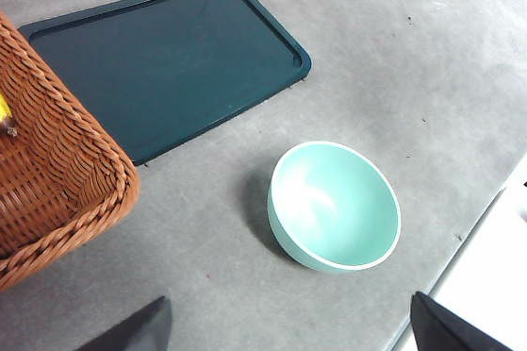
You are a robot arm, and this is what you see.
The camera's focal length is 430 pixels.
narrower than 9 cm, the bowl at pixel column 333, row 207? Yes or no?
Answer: No.
